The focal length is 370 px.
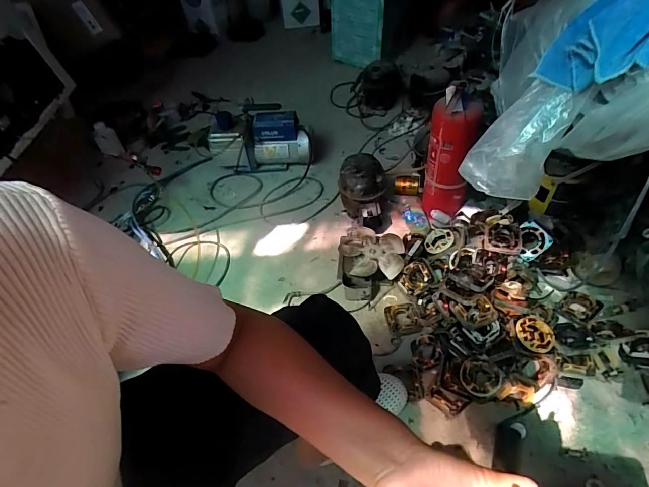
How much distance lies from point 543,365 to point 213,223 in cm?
100.3

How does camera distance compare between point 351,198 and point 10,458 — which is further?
point 351,198

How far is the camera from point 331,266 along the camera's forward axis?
3.650ft

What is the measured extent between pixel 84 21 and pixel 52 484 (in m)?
1.911

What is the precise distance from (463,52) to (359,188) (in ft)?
2.775

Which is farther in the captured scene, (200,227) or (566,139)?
(200,227)

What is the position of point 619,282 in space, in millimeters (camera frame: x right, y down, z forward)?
(747, 98, 939)

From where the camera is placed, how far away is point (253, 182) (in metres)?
1.398

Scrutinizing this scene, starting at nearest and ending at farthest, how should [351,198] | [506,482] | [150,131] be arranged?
[506,482], [351,198], [150,131]

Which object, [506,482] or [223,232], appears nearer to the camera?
[506,482]

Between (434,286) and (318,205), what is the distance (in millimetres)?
517

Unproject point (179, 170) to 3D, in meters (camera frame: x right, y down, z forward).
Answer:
(-0.579, -0.292, 1.477)

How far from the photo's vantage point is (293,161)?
1390 millimetres

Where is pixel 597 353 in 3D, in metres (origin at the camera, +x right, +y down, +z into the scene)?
(0.578, 0.232, 0.786)

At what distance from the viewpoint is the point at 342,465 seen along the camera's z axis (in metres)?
0.322

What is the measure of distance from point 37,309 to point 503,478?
1.140ft

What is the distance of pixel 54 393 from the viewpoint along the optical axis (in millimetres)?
216

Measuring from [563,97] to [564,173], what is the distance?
0.567 metres

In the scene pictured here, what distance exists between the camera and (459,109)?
0.918 metres

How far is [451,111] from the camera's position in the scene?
0.930 m

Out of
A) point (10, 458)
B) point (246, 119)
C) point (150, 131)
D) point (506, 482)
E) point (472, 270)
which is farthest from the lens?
point (150, 131)

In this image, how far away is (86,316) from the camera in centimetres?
21.7

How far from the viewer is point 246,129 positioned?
131.4cm
